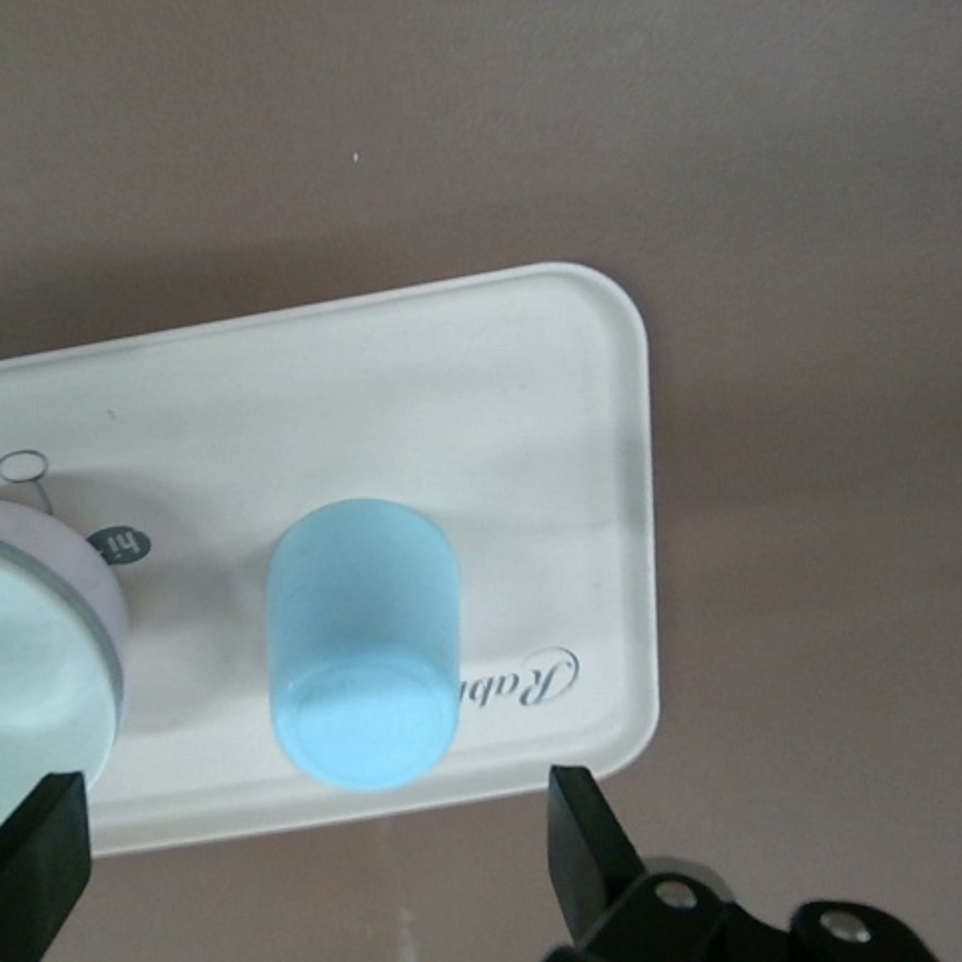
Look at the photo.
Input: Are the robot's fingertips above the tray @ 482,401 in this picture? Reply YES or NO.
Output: NO.
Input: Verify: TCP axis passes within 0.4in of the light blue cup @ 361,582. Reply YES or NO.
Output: NO
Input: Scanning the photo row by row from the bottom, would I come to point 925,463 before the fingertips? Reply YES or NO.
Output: NO.
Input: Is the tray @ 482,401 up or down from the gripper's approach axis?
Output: It's up.
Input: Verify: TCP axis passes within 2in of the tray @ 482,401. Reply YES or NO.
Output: NO
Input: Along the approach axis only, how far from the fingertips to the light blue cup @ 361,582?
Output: Roughly 8.4cm ahead of the tips.
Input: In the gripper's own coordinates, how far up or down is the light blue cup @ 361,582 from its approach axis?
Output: Go 2.6cm up.
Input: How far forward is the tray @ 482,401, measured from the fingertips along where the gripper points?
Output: 12.2cm.
